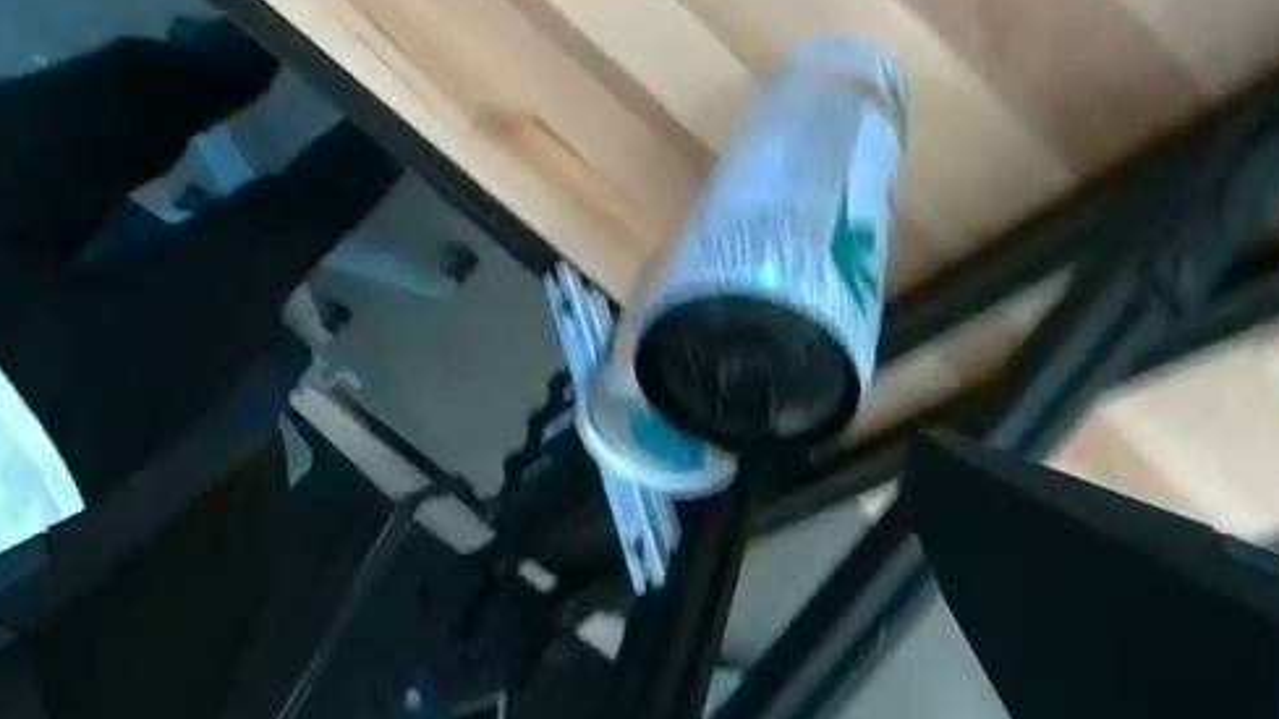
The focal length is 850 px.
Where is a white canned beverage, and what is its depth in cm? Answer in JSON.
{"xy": [744, 349], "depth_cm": 20.1}
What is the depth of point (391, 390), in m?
1.880
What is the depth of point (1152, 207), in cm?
25.3
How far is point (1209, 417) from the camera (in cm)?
33.3
